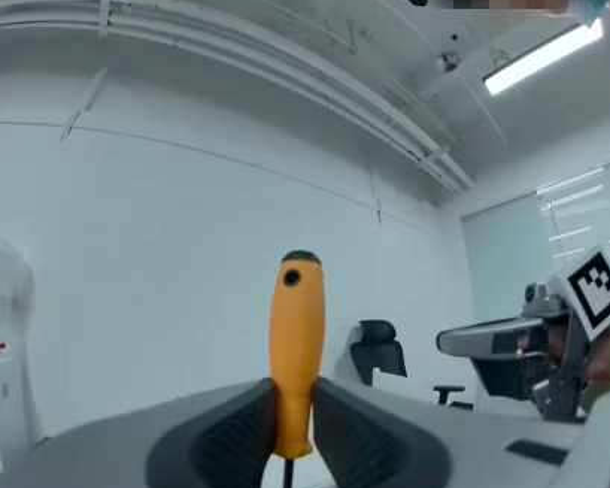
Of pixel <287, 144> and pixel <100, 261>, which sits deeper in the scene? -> pixel <287, 144>
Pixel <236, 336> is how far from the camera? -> approximately 1117 mm
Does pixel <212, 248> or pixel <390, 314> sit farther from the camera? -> pixel <390, 314>
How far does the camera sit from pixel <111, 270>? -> approximately 873 mm
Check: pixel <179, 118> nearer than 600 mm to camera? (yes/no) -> no
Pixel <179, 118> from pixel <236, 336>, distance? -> approximately 1457 mm
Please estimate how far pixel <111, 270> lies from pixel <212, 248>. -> approximately 540 mm
